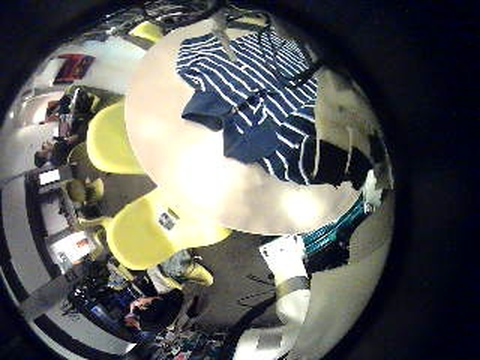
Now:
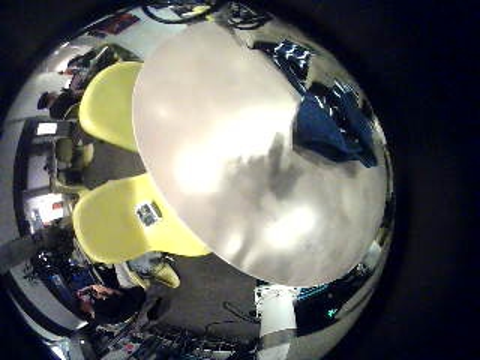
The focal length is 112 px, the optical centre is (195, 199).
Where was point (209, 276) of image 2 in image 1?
[238, 265]
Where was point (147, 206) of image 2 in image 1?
[165, 213]
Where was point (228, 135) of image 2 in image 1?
[194, 149]
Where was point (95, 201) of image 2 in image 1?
[121, 222]
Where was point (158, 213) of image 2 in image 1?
[175, 217]
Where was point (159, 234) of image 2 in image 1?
[181, 234]
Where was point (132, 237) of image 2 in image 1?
[160, 243]
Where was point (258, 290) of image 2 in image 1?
[263, 249]
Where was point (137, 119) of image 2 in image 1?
[140, 154]
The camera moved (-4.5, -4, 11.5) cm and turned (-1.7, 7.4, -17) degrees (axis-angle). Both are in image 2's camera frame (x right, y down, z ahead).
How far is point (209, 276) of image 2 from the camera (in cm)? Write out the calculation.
In image 1: (238, 265)
Lens distortion: too large to triangulate
Depth ≈ 110.1 cm
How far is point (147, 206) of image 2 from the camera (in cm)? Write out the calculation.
In image 1: (165, 213)
Lens distortion: small
Corrected for the turn = (165, 213) rotated by (1.7, -7.4, 17) degrees = (147, 198)
Shift in y = 198 − 206 = -8 px, too small to triangulate
Depth ≈ 61.6 cm
